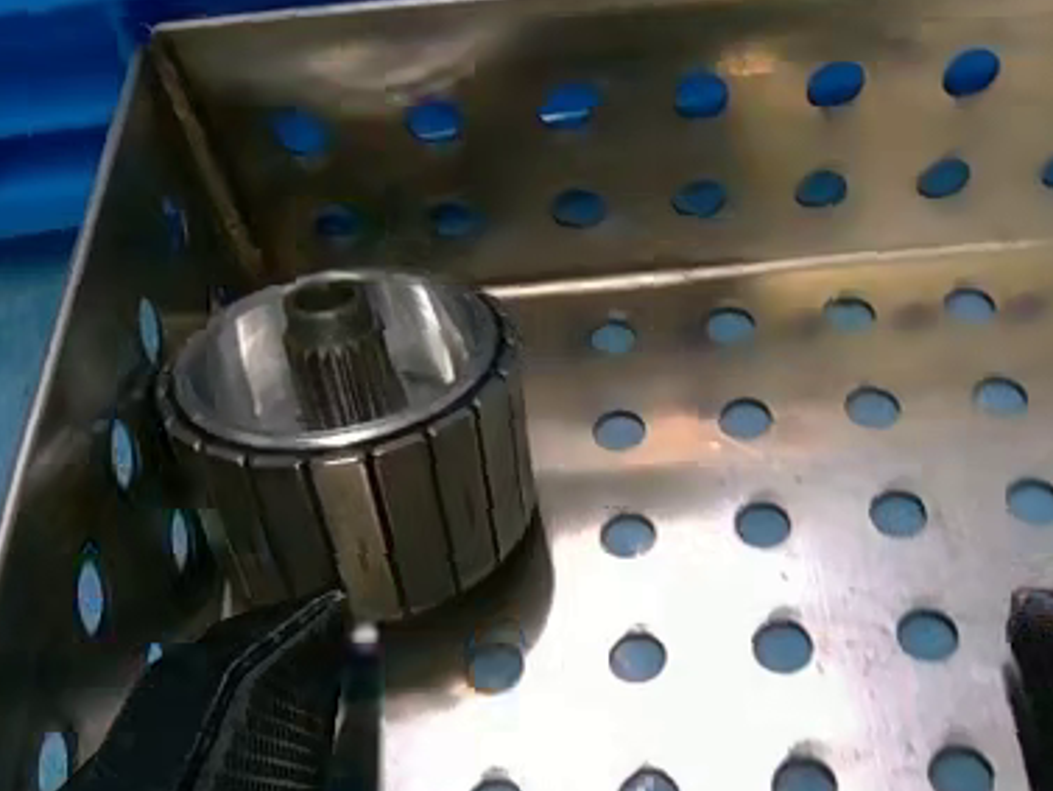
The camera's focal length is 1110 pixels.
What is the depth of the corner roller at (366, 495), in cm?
10.3
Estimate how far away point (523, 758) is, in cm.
10.6
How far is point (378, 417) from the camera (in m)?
0.104
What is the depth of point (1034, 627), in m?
0.093
